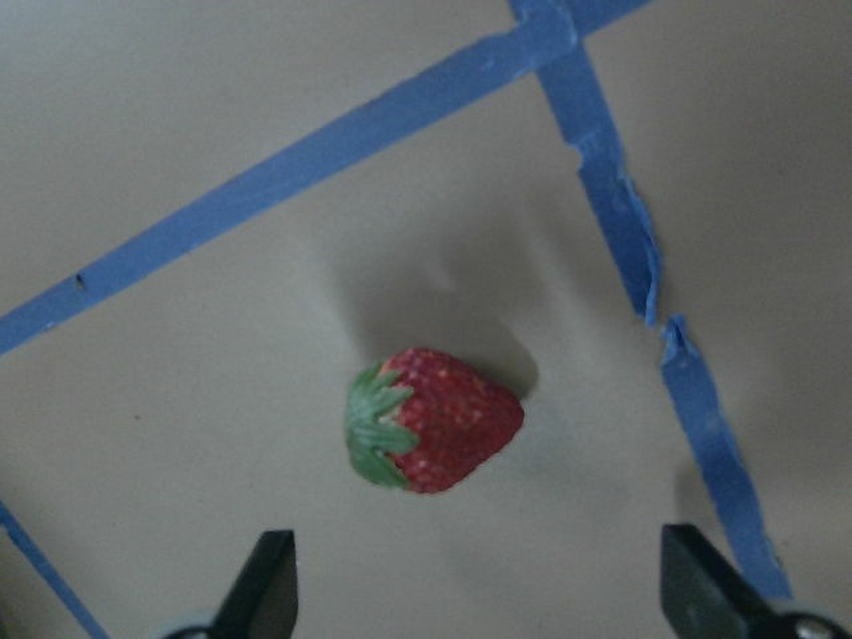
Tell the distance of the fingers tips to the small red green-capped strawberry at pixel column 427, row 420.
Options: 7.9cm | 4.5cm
4.5cm
